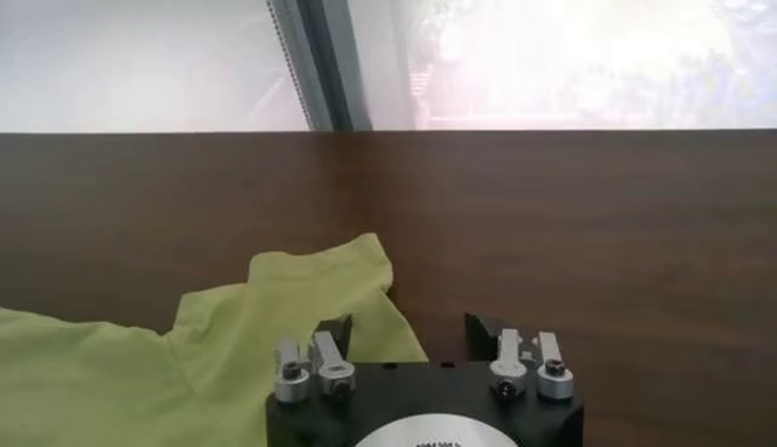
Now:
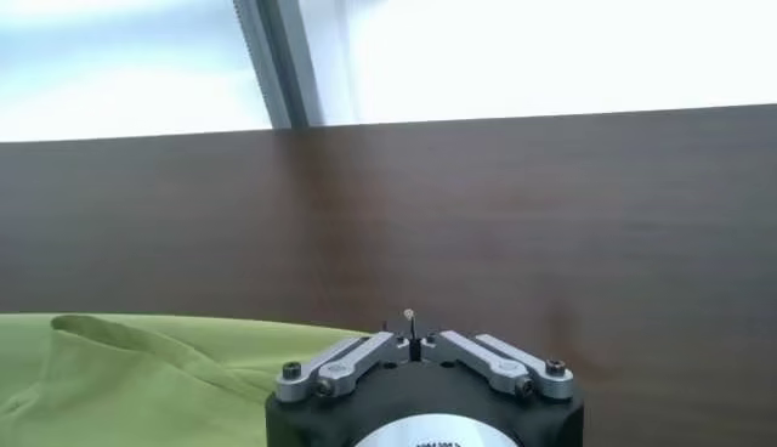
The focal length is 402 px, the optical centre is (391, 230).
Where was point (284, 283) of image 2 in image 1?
hidden
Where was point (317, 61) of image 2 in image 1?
[365, 57]
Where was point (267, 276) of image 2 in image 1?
hidden
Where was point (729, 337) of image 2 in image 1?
out of view
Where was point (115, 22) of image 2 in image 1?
out of view
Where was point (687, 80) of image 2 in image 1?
out of view
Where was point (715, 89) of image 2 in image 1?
out of view
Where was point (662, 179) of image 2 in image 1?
out of view
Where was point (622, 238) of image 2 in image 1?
out of view
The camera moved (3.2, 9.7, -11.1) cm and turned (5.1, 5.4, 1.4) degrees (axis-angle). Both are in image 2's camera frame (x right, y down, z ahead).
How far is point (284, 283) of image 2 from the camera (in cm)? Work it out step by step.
Match in image 1: hidden, so can't triangulate
Depth: about 31.2 cm
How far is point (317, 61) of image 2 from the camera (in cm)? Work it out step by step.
Match in image 1: (365, 57)
Lens distortion: small
Without the rotation = (365, 57) rotated by (-5.1, -5.4, -1.4) degrees = (324, 97)
Parallax in y = 97 - 61 = 36 px
Pixels from centre = 97 - 230 = -133 px
Depth = (focal length * move down - pixels from centre * move ahead) / parallax = (402 * 9.7 - (-133) * (-11.1)) / 36 = (3899.4 - 1476.3) / 36 = 2423.1 / 36 = 67.3 cm
